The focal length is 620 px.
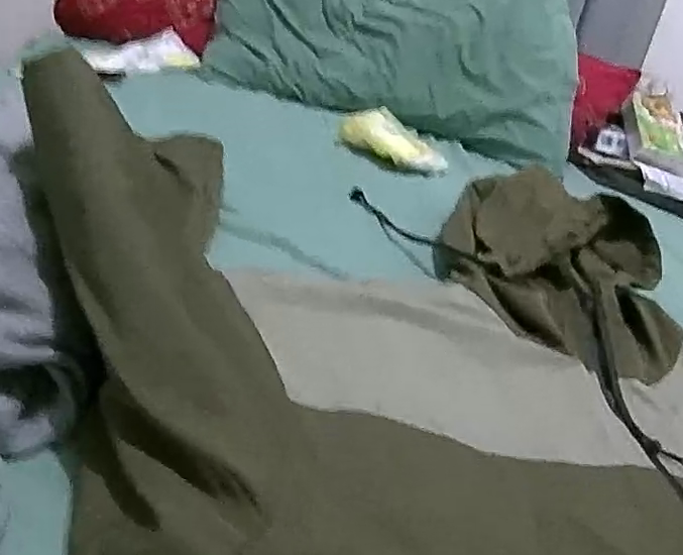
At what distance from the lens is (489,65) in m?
0.962

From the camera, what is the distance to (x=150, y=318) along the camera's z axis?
0.726 feet

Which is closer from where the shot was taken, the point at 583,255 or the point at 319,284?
the point at 319,284

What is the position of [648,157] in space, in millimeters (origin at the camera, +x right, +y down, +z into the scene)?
(639, -292, 1198)

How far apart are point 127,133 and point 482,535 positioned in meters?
0.239

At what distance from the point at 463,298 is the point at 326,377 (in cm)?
15.0

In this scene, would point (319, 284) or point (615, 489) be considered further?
point (319, 284)

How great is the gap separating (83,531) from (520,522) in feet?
0.627

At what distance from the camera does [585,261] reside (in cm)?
57.9

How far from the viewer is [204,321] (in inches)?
9.60

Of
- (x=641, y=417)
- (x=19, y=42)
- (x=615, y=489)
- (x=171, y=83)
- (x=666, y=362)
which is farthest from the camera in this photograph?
(x=19, y=42)

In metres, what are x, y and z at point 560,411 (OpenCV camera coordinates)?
(0.146, 0.083, 0.388)

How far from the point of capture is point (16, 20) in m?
1.541

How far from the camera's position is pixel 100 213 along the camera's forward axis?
234 mm

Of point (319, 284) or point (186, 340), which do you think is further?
point (319, 284)

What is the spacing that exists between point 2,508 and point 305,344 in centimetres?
20.4

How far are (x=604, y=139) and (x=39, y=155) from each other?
123.1cm

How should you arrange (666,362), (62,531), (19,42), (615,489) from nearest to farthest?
1. (62,531)
2. (615,489)
3. (666,362)
4. (19,42)

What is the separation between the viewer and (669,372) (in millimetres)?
448

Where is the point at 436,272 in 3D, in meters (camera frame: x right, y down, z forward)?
(0.079, -0.005, 0.521)

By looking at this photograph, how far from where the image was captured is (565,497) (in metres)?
0.293

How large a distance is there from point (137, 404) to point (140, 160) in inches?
4.74

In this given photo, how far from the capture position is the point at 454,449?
0.309 m
